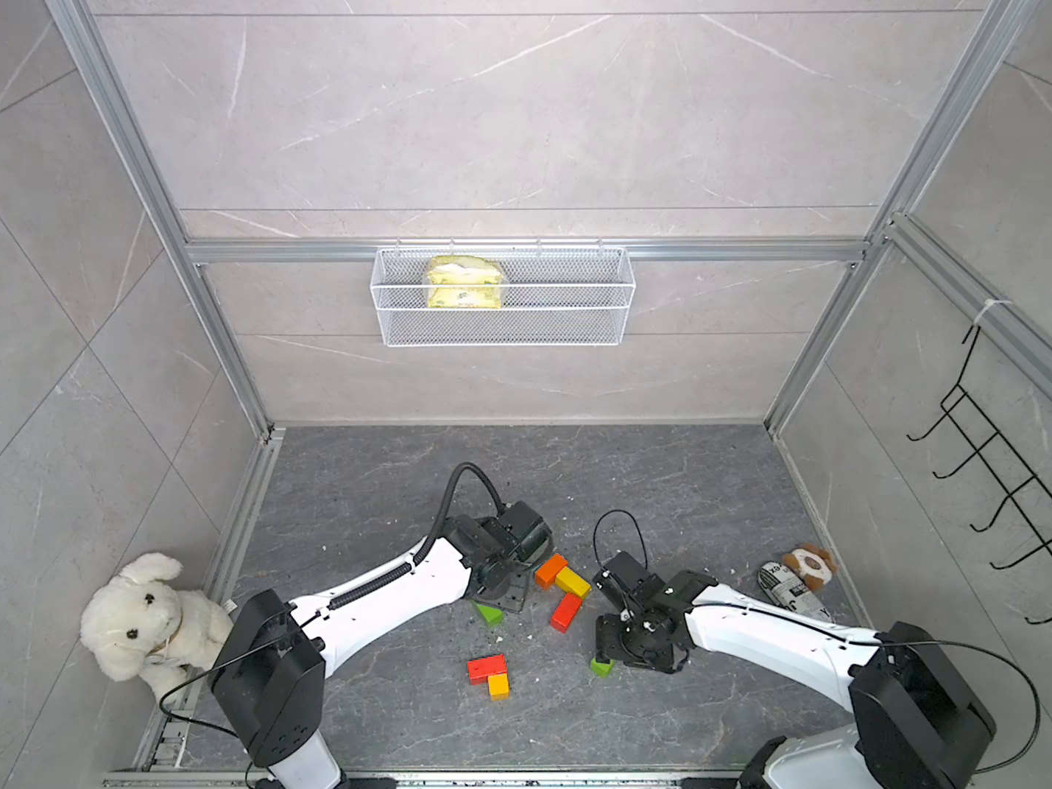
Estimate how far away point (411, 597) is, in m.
0.52
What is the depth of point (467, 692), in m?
0.85
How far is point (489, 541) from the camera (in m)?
0.61
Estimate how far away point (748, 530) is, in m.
1.05
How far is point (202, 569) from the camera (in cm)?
105.3
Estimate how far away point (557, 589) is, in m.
0.97
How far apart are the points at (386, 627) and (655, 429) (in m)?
0.90
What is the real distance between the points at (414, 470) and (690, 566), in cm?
58.8
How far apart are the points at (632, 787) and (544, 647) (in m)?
0.23
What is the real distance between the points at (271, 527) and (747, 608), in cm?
86.3
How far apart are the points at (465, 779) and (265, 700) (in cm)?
45.6
